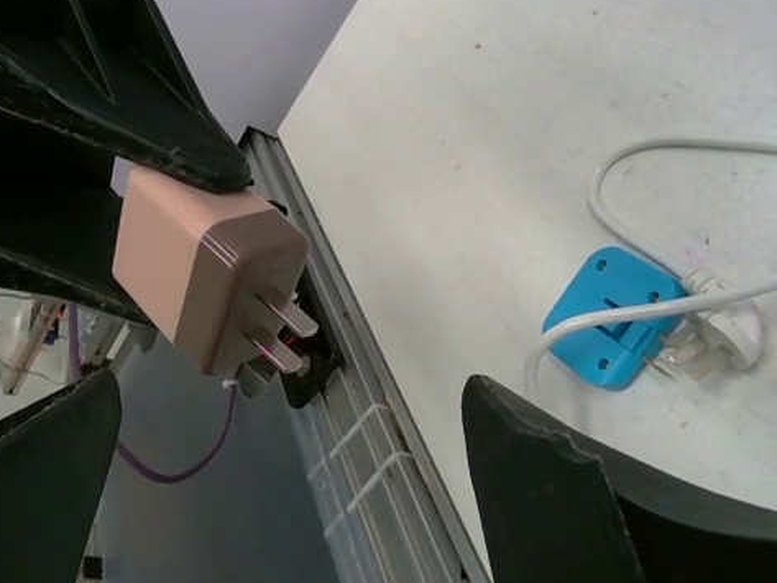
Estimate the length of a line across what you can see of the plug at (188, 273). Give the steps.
Real size ≈ 4.8 cm
Opposite edges: (113, 259), (291, 292)
Size in pixels = √((291 - 113)² + (292 - 259)²) = 181 px
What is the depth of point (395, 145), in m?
0.559
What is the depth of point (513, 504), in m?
0.110
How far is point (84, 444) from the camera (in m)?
0.126
